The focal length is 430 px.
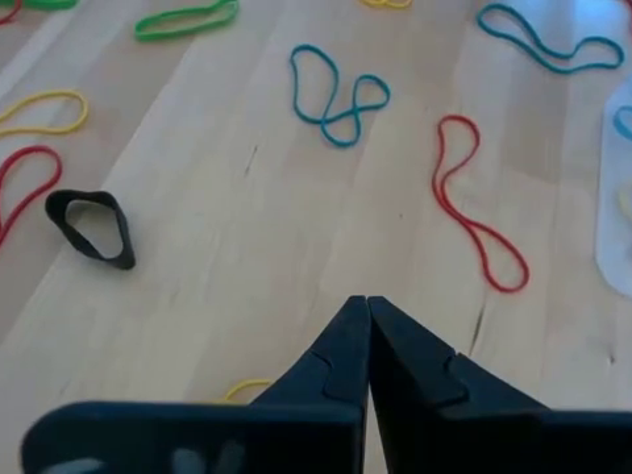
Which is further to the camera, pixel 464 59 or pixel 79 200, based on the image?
pixel 464 59

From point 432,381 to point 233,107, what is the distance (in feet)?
0.84

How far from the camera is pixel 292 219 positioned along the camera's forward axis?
0.849 ft

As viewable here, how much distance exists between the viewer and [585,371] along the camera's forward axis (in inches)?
9.88

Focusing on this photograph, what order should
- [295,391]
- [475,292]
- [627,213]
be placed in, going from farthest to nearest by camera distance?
[627,213] → [475,292] → [295,391]

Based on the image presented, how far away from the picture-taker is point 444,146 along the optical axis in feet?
0.98

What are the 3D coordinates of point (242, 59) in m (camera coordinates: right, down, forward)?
(-0.052, -0.125, 0.302)

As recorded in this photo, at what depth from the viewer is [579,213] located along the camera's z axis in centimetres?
29.8

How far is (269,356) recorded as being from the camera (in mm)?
225

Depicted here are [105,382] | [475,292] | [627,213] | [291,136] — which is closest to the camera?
[105,382]

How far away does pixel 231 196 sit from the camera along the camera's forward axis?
10.17 inches

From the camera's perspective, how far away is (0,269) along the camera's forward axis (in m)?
0.22

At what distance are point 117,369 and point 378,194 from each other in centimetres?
18.0

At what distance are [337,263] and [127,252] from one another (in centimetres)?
11.7

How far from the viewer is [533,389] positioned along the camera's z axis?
0.793 feet

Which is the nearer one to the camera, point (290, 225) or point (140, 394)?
point (140, 394)

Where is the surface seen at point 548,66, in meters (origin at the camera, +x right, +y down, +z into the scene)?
(0.192, -0.141, 0.353)

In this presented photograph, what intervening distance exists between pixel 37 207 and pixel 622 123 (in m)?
0.42

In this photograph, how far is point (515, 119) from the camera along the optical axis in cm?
32.3

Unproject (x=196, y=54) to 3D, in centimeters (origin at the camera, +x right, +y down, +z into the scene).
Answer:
(-8.3, -12.7, 29.7)

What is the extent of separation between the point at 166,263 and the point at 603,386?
26.3 centimetres

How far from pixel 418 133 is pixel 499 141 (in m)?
0.06

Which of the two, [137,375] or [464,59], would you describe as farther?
[464,59]
